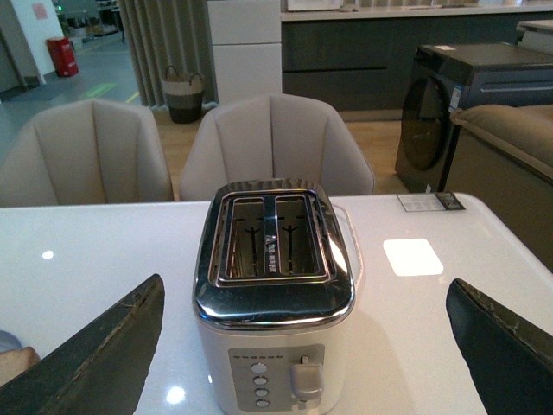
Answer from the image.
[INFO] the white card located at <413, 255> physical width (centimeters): 9.4
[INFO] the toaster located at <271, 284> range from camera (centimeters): 31.0
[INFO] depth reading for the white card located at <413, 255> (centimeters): 63.3
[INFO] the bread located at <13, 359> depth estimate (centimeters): 43.1
